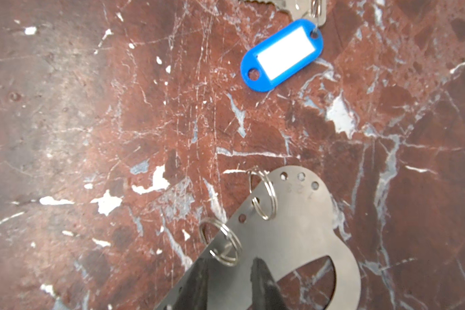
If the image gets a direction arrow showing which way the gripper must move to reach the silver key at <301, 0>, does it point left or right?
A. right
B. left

A

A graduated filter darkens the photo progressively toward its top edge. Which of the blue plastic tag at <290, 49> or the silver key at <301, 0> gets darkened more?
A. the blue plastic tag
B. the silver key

B

